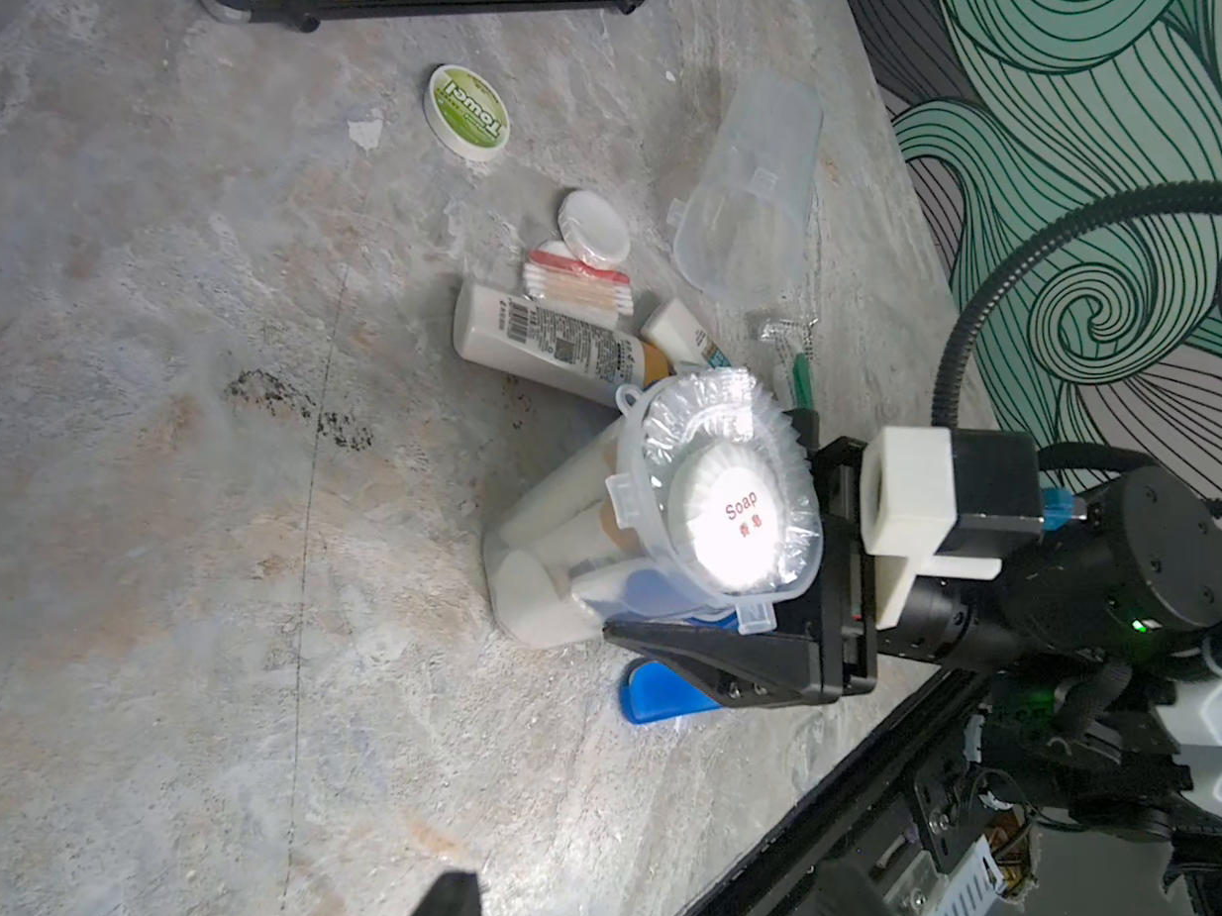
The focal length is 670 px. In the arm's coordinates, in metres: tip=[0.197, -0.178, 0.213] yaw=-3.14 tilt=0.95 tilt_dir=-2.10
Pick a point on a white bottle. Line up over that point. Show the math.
White bottle: pixel (524, 340)
Where the gripper would land: (330, 795)
Offset right in the picture ≈ 0.056 m
Offset up in the picture ≈ 0.192 m
Picture right, in the arm's axes = (cos(yaw), sin(yaw)) = (cos(-3.14), sin(-3.14)) = (-1.000, -0.002)
Picture up, in the arm's axes = (-sin(yaw), cos(yaw)) = (0.002, -1.000)
Move = offset right × picture right + offset up × picture up = 0.056 × (-1.000, -0.002) + 0.192 × (0.002, -1.000) = (-0.056, -0.192) m
Goal = tip + move = (0.197, -0.178) + (-0.056, -0.192) = (0.141, -0.370) m
Length of the move = √((-0.056)² + (-0.192)²) = 0.200 m
Lined up before moving (within 0.02 m)? 0.200 ≥ 0.02, so no
